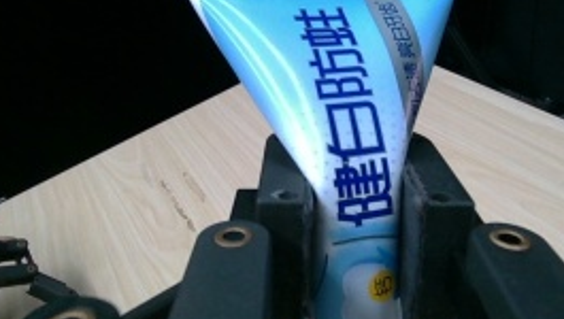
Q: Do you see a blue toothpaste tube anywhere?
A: Yes.
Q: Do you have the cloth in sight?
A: No.
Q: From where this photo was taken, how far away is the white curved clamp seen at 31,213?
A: No white curved clamp in this image.
